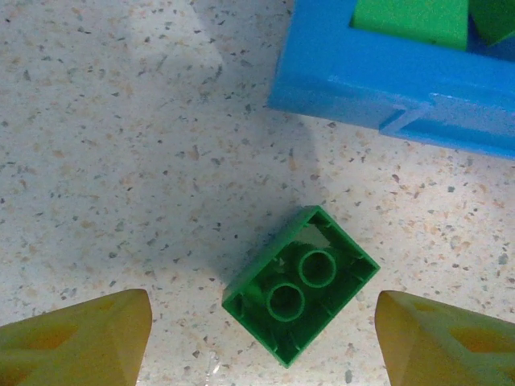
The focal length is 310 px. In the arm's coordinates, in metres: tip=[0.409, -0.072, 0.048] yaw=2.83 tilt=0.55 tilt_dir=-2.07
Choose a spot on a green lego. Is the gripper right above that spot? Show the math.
Green lego: pixel (299, 285)
Going straight down, the gripper lands at: (256, 291)
Gap right in the image: about 0.016 m
Gap up in the image: about 0.001 m
Image right, in the arm's axes = (cos(yaw), sin(yaw)) = (cos(2.83), sin(2.83)) = (-0.952, 0.307)
Image up, in the arm's axes = (-sin(yaw), cos(yaw)) = (-0.307, -0.952)
Move = gap right * image right + gap up * image up = 0.016 * (-0.952, 0.307) + 0.001 * (-0.307, -0.952) = (-0.016, 0.004) m
New position = tip + move = (0.409, -0.072) + (-0.016, 0.004) = (0.393, -0.068) m
Distance to move = sqrt((-0.016)^2 + 0.004^2) = 0.016 m
Lined up (within 0.02 m)? 0.016 < 0.02, so yes
